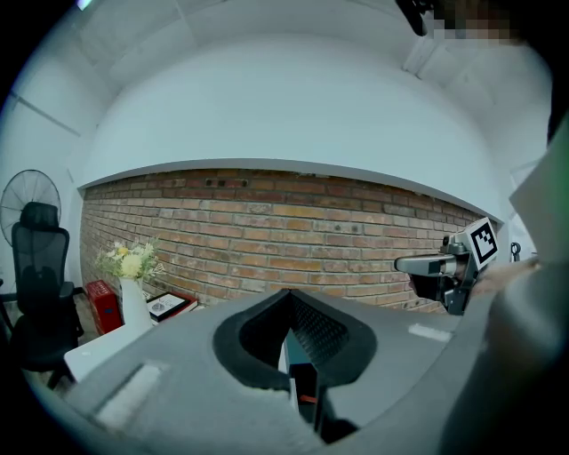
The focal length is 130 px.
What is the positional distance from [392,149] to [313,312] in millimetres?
738

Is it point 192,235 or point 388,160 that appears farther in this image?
point 192,235

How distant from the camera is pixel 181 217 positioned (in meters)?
0.602

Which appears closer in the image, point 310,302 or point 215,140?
point 310,302

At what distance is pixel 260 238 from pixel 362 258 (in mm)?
486

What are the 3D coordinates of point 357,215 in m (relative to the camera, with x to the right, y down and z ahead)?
(0.343, -0.046, 0.594)

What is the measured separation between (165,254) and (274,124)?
0.849 m

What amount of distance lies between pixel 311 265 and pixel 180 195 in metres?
0.765

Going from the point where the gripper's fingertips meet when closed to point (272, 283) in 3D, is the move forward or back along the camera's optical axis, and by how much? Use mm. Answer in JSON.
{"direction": "forward", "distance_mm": 459}

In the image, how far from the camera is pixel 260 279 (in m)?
0.571

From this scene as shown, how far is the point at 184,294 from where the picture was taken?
559 millimetres

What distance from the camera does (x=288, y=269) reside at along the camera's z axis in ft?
1.888

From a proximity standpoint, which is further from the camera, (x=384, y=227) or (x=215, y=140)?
(x=384, y=227)

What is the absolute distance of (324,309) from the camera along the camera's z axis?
6.8 cm

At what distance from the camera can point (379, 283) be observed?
22.16 inches

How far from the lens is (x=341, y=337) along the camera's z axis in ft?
0.160

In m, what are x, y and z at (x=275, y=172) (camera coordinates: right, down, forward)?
(-0.051, -0.250, 0.614)

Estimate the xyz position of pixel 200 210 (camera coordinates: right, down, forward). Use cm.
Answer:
(-42.7, -7.5, 60.4)

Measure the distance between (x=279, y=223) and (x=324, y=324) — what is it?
1.767 ft

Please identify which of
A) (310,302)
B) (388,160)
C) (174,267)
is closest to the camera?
(310,302)

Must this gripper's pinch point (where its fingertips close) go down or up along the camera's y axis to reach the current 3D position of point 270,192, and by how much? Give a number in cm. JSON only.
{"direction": "up", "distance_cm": 20.5}

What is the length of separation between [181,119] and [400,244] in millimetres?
1351

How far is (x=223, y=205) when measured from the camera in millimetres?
604

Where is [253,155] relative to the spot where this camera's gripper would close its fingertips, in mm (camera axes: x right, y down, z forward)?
(-131, -323, 364)

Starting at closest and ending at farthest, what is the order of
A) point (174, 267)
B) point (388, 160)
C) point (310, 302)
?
1. point (310, 302)
2. point (388, 160)
3. point (174, 267)

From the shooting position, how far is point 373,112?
0.487 meters

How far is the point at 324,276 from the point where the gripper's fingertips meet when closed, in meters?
0.522
